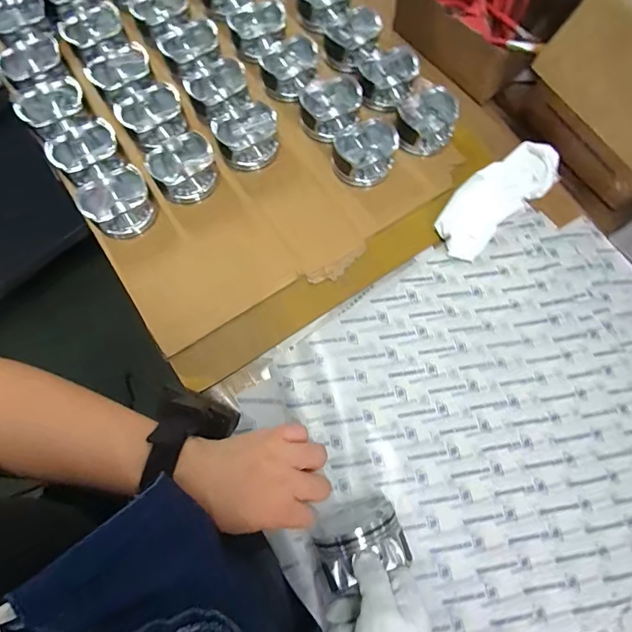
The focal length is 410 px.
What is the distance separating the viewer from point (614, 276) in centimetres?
52.5

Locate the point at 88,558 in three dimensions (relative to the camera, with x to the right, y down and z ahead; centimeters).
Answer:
(-10.7, 11.4, 19.2)

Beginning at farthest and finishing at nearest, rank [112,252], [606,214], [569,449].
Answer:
[606,214]
[112,252]
[569,449]

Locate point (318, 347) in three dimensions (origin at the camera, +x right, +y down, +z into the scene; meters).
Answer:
(0.003, 0.036, 0.476)

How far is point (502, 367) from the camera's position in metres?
0.48

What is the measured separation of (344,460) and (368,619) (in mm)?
153

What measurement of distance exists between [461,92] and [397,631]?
647 millimetres

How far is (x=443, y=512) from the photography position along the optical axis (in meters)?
0.43

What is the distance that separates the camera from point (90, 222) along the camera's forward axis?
48.4 cm

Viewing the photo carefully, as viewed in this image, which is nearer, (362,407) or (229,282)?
(362,407)

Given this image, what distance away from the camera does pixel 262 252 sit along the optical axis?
518 millimetres

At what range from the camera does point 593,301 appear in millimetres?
512

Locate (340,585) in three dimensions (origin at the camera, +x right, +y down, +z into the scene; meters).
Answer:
(0.021, 0.233, 0.354)

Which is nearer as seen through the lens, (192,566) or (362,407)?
(192,566)

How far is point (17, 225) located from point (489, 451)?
3.545ft

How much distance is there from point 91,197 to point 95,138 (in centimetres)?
10.8

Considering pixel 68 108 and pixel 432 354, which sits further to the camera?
pixel 68 108

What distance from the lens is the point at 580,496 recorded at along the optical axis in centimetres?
44.2

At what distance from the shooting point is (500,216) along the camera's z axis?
1.718ft

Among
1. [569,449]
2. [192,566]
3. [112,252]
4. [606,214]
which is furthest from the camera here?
[606,214]

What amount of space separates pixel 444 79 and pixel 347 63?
142 mm

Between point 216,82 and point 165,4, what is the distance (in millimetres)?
141

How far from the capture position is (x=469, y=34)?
53.7 centimetres
